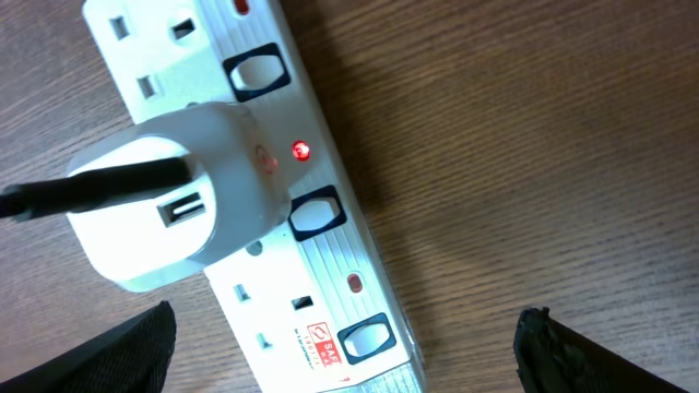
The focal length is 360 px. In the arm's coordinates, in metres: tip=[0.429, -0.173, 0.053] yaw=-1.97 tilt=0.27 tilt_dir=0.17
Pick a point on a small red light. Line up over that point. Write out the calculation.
Small red light: pixel (299, 151)
Going straight down, the gripper lands at: (362, 266)
Offset right in the image ~ -0.024 m
Offset up in the image ~ 0.043 m
Image right, in the arm's axes = (cos(yaw), sin(yaw)) = (cos(-1.97), sin(-1.97)) = (-0.389, -0.921)
Image up, in the arm's axes = (-sin(yaw), cos(yaw)) = (0.921, -0.389)
Move = offset right * image right + offset up * image up = -0.024 * (-0.389, -0.921) + 0.043 * (0.921, -0.389) = (0.049, 0.005) m
Target = tip + move = (0.429, -0.173) + (0.049, 0.005) = (0.478, -0.168) m
Length of the move = sqrt(0.049**2 + 0.005**2) = 0.049 m
Lined up to begin with (within 0.02 m)? 0.049 >= 0.02, so no
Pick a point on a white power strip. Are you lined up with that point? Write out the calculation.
White power strip: pixel (328, 284)
Going straight down, the gripper lands at: (362, 266)
Offset right in the image ~ -0.013 m
Offset up in the image ~ -0.006 m
Image right, in the arm's axes = (cos(yaw), sin(yaw)) = (cos(-1.97), sin(-1.97)) = (-0.389, -0.921)
Image up, in the arm's axes = (-sin(yaw), cos(yaw)) = (0.921, -0.389)
Move = offset right * image right + offset up * image up = -0.013 * (-0.389, -0.921) + (-0.006) * (0.921, -0.389) = (0.000, 0.014) m
Target = tip + move = (0.429, -0.173) + (0.000, 0.014) = (0.429, -0.159) m
Length of the move = sqrt(0.000**2 + 0.014**2) = 0.014 m
Lined up (within 0.02 m)? 0.014 < 0.02, so yes
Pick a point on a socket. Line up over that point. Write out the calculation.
Socket: pixel (350, 365)
Going straight down, the gripper lands at: (362, 266)
Offset right in the image ~ -0.004 m
Offset up in the image ~ -0.040 m
Image right, in the arm's axes = (cos(yaw), sin(yaw)) = (cos(-1.97), sin(-1.97)) = (-0.389, -0.921)
Image up, in the arm's axes = (-sin(yaw), cos(yaw)) = (0.921, -0.389)
Move = offset right * image right + offset up * image up = -0.004 * (-0.389, -0.921) + (-0.040) * (0.921, -0.389) = (-0.035, 0.019) m
Target = tip + move = (0.429, -0.173) + (-0.035, 0.019) = (0.394, -0.154) m
Length of the move = sqrt((-0.035)**2 + 0.019**2) = 0.040 m
Lined up to begin with (within 0.02 m)? 0.040 >= 0.02, so no
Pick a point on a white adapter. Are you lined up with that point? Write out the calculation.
White adapter: pixel (175, 207)
Going straight down, the gripper lands at: (362, 266)
Offset right in the image ~ -0.049 m
Offset up in the image ~ 0.029 m
Image right, in the arm's axes = (cos(yaw), sin(yaw)) = (cos(-1.97), sin(-1.97)) = (-0.389, -0.921)
Image up, in the arm's axes = (-sin(yaw), cos(yaw)) = (0.921, -0.389)
Move = offset right * image right + offset up * image up = -0.049 * (-0.389, -0.921) + 0.029 * (0.921, -0.389) = (0.046, 0.034) m
Target = tip + move = (0.429, -0.173) + (0.046, 0.034) = (0.475, -0.139) m
Length of the move = sqrt(0.046**2 + 0.034**2) = 0.057 m
Lined up (within 0.02 m)? 0.057 >= 0.02, so no
